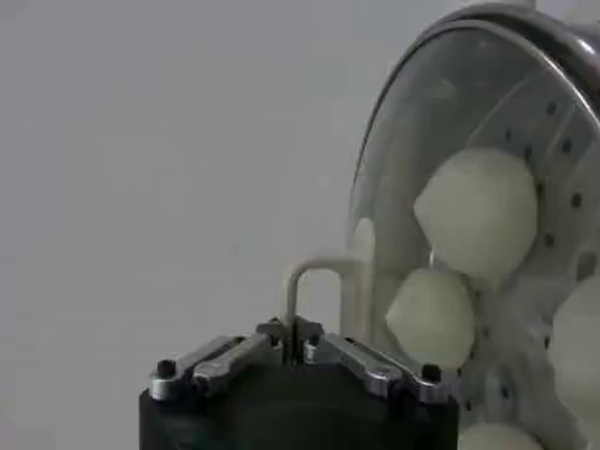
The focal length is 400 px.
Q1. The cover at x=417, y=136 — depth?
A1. 26.9 centimetres

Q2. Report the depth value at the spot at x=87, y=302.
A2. 46.5 centimetres

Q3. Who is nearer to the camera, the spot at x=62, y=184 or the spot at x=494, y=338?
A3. the spot at x=494, y=338

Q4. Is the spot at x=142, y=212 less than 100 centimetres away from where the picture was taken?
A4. yes

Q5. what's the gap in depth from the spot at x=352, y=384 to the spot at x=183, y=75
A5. 32.8 centimetres

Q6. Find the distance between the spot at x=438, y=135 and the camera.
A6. 26.5 centimetres

